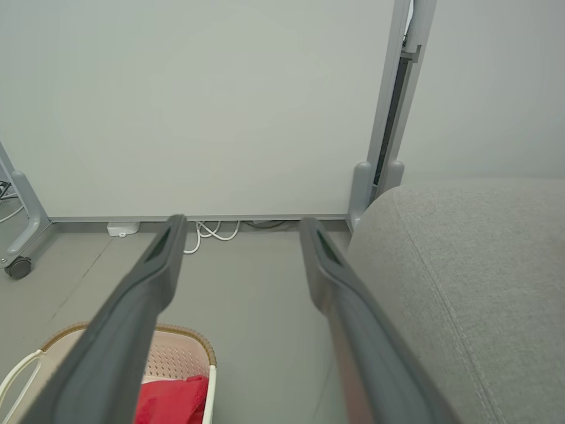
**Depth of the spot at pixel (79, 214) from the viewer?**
It's about 0.809 metres away.

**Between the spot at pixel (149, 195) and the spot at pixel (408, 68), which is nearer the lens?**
The spot at pixel (408, 68), by the look of it.

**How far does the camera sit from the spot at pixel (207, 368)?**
Approximately 0.427 metres.

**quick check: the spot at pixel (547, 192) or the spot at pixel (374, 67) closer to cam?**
Pretty sure it's the spot at pixel (547, 192).

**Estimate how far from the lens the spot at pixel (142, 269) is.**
Around 0.078 metres.

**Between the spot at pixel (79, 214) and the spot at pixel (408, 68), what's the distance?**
Estimated: 0.959 metres.

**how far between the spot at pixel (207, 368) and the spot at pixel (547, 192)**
The distance is about 0.541 metres.

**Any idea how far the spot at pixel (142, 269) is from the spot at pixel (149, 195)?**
~0.784 metres

